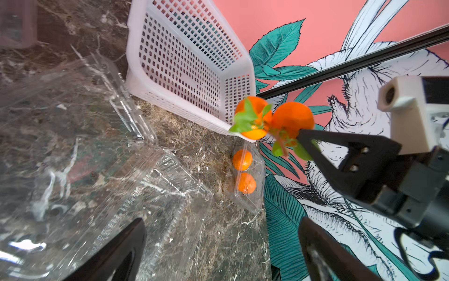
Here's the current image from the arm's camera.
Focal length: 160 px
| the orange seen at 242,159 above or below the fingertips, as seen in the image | above |
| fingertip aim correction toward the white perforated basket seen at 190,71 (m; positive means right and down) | -0.075, -0.044 |
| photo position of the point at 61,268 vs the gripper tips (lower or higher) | lower |
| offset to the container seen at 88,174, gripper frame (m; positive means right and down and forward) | -0.178, 0.050, 0.105 |
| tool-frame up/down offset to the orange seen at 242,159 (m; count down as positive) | 0.168 |
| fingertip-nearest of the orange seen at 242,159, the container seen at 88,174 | container |
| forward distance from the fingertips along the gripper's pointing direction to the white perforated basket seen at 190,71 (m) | 0.368 |
